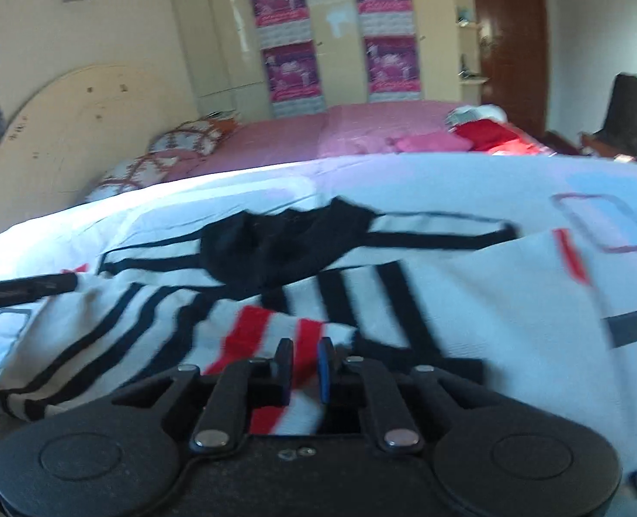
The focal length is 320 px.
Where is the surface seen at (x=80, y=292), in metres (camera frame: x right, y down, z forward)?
(-0.214, 0.028, 0.233)

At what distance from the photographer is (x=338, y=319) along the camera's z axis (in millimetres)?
187

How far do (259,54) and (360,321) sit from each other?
2.507 m

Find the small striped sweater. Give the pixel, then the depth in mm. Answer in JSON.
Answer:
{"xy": [403, 306], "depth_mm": 183}

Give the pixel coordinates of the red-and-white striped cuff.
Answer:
[274,332]

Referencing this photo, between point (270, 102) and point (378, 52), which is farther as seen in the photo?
point (270, 102)

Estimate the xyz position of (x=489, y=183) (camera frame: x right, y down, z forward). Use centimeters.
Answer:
(18.5, -8.3, 30.8)

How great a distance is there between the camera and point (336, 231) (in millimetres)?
260

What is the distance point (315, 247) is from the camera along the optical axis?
9.82 inches

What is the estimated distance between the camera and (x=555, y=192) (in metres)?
0.281

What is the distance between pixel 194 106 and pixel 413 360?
2.698 m

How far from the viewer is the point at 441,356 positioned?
153 millimetres

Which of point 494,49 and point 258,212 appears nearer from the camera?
point 258,212

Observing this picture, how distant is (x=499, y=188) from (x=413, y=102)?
165.9 cm

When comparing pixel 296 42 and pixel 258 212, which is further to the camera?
pixel 296 42

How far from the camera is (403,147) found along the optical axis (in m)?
1.025

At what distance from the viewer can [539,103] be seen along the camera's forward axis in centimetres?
249.0

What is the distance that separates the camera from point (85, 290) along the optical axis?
0.235 meters

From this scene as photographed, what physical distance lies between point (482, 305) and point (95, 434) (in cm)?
18.8
